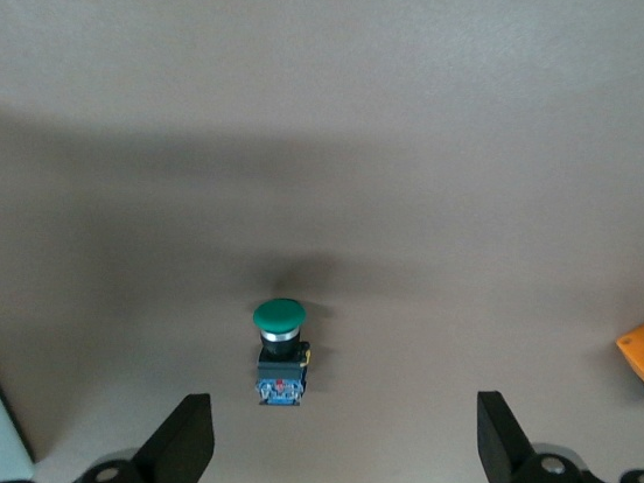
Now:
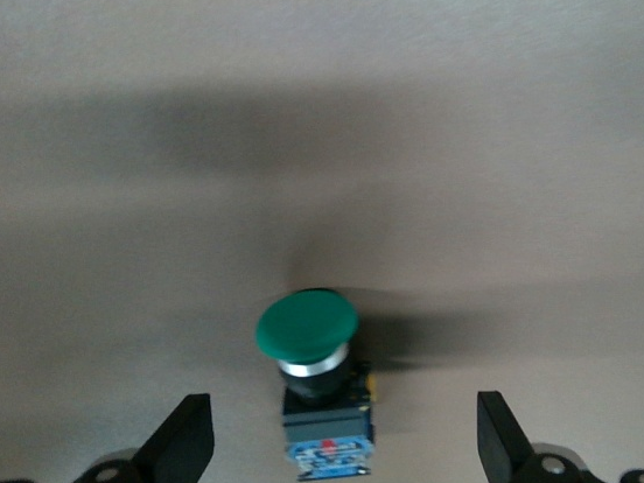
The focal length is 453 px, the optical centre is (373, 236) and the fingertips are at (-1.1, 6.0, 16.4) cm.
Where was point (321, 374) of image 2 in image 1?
[282, 341]
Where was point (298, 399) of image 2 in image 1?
[267, 354]
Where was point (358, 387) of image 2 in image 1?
[301, 354]
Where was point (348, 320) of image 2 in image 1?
[301, 315]
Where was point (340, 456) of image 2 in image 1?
[284, 391]
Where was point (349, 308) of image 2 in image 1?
[302, 310]
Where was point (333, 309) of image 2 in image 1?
[294, 310]
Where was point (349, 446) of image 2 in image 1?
[290, 386]
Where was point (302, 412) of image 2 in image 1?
[268, 361]
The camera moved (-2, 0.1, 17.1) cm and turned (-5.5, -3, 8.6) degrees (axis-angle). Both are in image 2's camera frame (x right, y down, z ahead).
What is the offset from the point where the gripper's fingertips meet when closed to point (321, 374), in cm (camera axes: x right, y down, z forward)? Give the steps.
Match in image 1: (282, 341)
Lens distortion: small
Corrected for the turn = (282, 341) rotated by (5.5, 3, -8.6) degrees = (321, 306)
Disparity in y = 306 − 374 = -68 px
Pixels from centre = 306 − 236 = 70 px
Depth = (focal length × move down − pixels from centre × move ahead) / disparity = (453 × 0.1 − 70 × 17.1) / (-68) = (45.3 − 1197) / (-68) = -1151.7 / (-68) = 16.9 cm
Right of the camera = (x − centre x) × depth / focal length = (321 − 373) × 16.9 / 453 = -1.9 cm
Down from the camera = (y − centre y) × depth / focal length = (374 − 236) × 16.9 / 453 = 5.1 cm
Offset = (right, down, depth) − fingertips = (-1.9, 5.1, 16.9) − (-1.1, 6.0, 16.4) = (-0.8, -0.9, 0.5) cm
Between the fingers? maybe
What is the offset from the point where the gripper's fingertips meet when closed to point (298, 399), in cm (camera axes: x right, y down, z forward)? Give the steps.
Match in image 1: (267, 354)
Lens distortion: small
Corrected for the turn = (267, 354) rotated by (5.5, 3, -8.6) degrees = (309, 320)
Disparity in y = 320 − 399 = -79 px
Pixels from centre = 320 − 236 = 84 px
Depth = (focal length × move down − pixels from centre × move ahead) / disparity = (453 × 0.1 − 84 × 17.1) / (-79) = (45.3 − 1436.4) / (-79) = -1391.1 / (-79) = 17.6 cm
Right of the camera = (x − centre x) × depth / focal length = (298 − 373) × 17.6 / 453 = -2.9 cm
Down from the camera = (y − centre y) × depth / focal length = (399 − 236) × 17.6 / 453 = 6.3 cm
Offset = (right, down, depth) − fingertips = (-2.9, 6.3, 17.6) − (-1.1, 6.0, 16.4) = (-1.8, 0.3, 1.2) cm
Between the fingers? maybe
